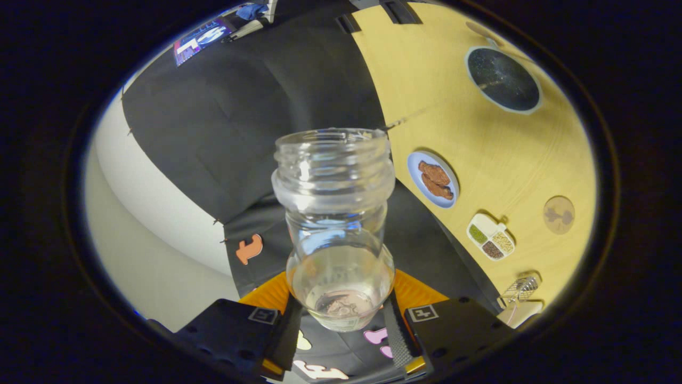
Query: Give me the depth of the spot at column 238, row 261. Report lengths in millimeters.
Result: about 1038 mm
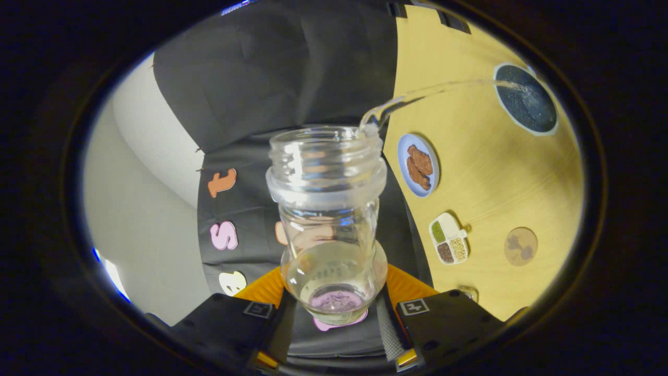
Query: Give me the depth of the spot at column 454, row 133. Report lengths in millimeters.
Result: about 277 mm
